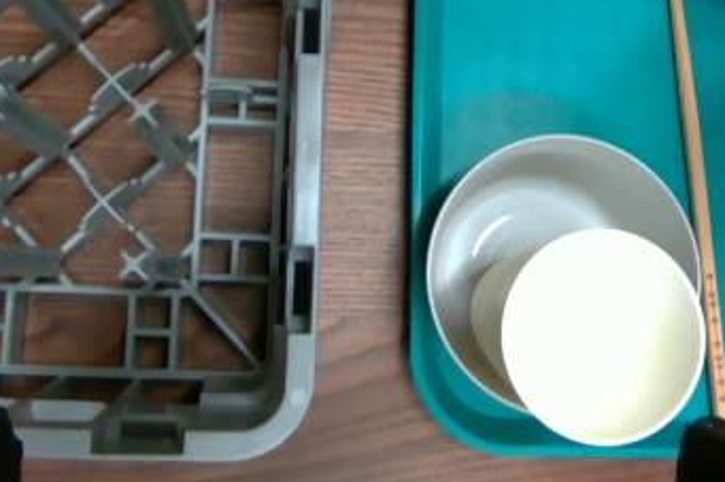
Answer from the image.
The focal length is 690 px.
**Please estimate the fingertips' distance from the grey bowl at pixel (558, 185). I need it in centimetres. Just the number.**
25.2

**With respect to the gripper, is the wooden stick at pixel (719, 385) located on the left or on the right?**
right

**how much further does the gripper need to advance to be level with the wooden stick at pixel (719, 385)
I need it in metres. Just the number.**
0.192

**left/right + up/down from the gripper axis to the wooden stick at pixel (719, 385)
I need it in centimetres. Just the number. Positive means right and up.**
18.1, -15.7

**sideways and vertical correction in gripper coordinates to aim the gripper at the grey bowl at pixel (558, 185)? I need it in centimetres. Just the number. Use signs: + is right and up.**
9.8, -6.5

